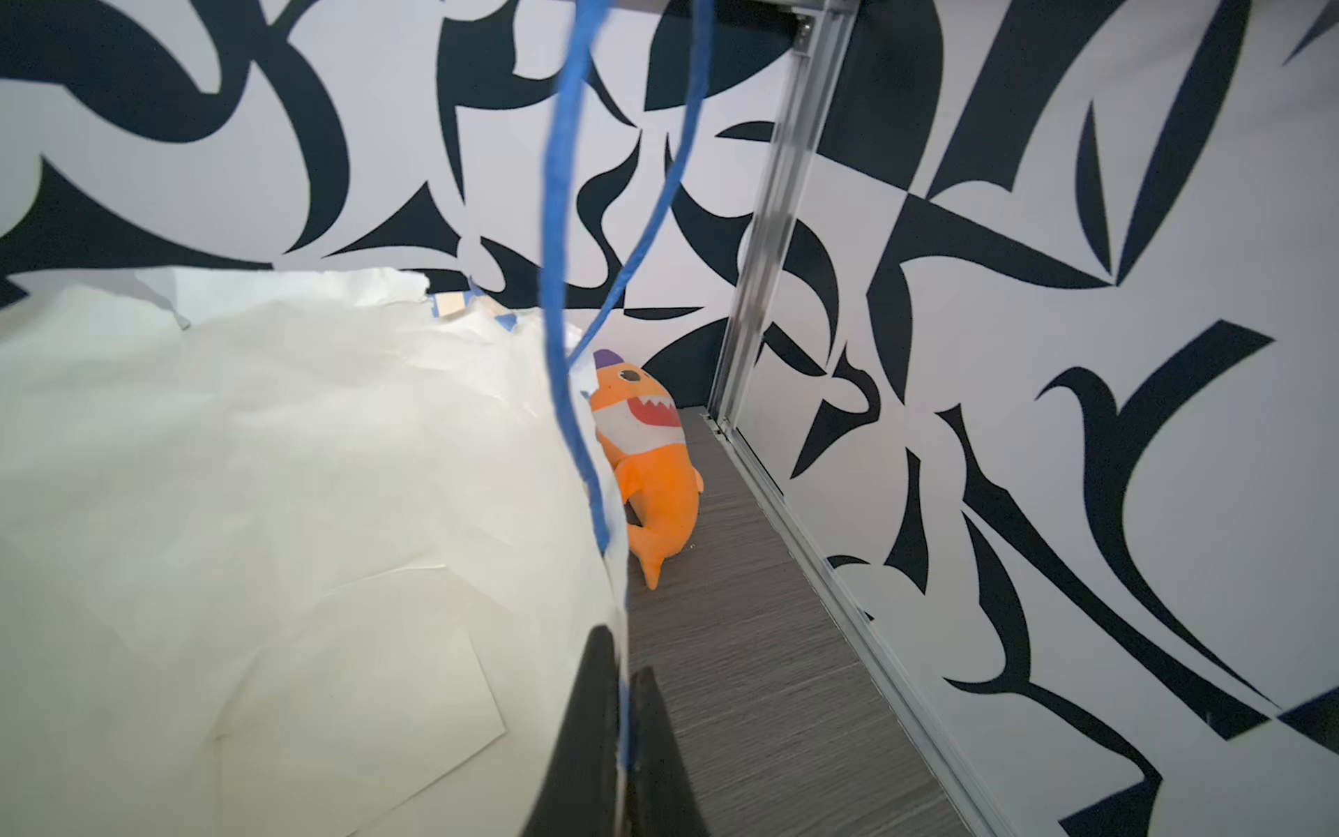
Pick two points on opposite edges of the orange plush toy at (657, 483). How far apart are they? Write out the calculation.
Real span ≈ 20.3 cm
Edges: (621, 358), (677, 552)
Span in the image = √((677 − 621)² + (552 − 358)²) = 202 px
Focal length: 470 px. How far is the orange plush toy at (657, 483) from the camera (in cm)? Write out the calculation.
Depth = focal length × real span ÷ span in the image = 470 × 20.3 ÷ 202 = 47.2 cm
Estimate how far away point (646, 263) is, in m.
0.529
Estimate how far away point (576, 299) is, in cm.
52.5
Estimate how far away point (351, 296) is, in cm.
27.6
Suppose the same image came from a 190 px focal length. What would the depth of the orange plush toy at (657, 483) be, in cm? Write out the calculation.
Depth = focal length × real span ÷ span in the image = 190 × 20.3 ÷ 202 = 19.1 cm
